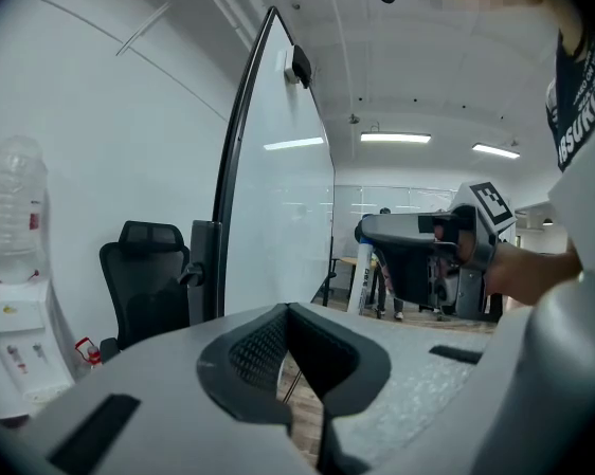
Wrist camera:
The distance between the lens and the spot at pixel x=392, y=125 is 268.2 centimetres.
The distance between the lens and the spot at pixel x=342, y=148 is 346.5 centimetres.
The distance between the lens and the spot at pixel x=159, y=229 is 68.6 centimetres.
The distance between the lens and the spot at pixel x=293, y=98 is 34.2 centimetres.
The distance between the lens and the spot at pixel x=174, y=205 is 91.6 centimetres.
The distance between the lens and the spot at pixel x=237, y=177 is 19.1 centimetres.
